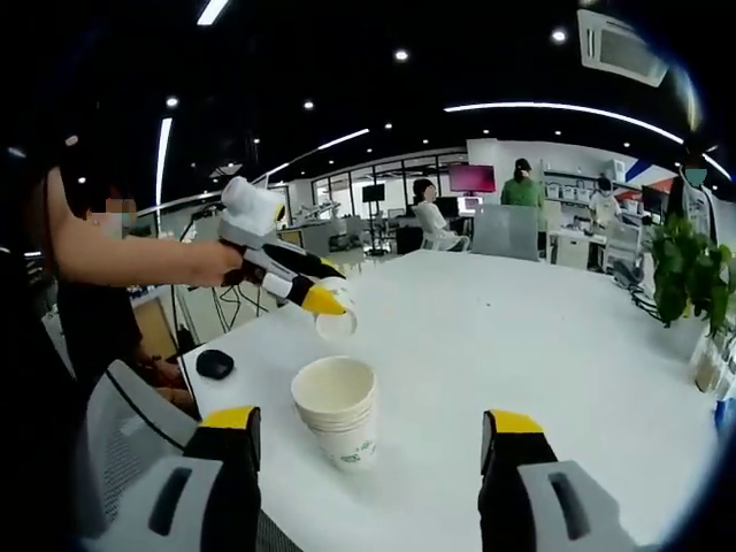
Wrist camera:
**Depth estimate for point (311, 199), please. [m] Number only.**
5.4

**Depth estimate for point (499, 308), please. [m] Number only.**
0.5

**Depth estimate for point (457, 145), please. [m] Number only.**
4.5

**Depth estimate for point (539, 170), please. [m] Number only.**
3.4

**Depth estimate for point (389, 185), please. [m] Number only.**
5.3

